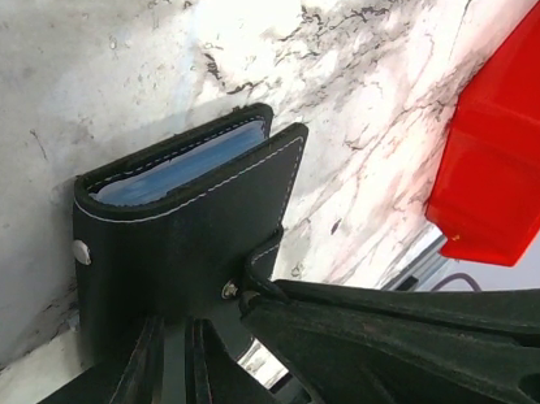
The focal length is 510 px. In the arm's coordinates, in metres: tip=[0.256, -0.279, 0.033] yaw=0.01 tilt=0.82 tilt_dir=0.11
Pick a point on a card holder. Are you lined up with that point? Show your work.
Card holder: pixel (171, 218)
Going straight down, the gripper lands at: (170, 326)
Error right in the picture ≈ 0.000 m
Error up in the picture ≈ 0.043 m
Picture right, in the arm's axes = (cos(yaw), sin(yaw)) = (cos(0.01), sin(0.01)) = (1.000, 0.010)
Picture up, in the arm's axes = (-sin(yaw), cos(yaw)) = (-0.010, 1.000)
Move = error right · picture right + error up · picture up = 0.000 · (1.000, 0.010) + 0.043 · (-0.010, 1.000) = (0.000, 0.043) m
Goal = tip + move = (0.256, -0.279) + (0.000, 0.043) = (0.256, -0.236) m
Length of the move = √(0.000² + 0.043²) = 0.043 m
Lined up (within 0.02 m)? 0.043 ≥ 0.02, so no
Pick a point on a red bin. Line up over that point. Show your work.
Red bin: pixel (528, 125)
Going straight down, the gripper lands at: (170, 326)
Error right in the picture ≈ 0.265 m
Error up in the picture ≈ -0.036 m (measured in the arm's xy plane; from this camera angle, the point appears above the landing spot)
Picture right, in the arm's axes = (cos(yaw), sin(yaw)) = (cos(0.01), sin(0.01)) = (1.000, 0.010)
Picture up, in the arm's axes = (-sin(yaw), cos(yaw)) = (-0.010, 1.000)
Move = error right · picture right + error up · picture up = 0.265 · (1.000, 0.010) + (-0.036) · (-0.010, 1.000) = (0.265, -0.033) m
Goal = tip + move = (0.256, -0.279) + (0.265, -0.033) = (0.521, -0.312) m
Length of the move = √(0.265² + (-0.033)²) = 0.267 m
Already lined up (within 0.02 m)? 0.267 ≥ 0.02, so no
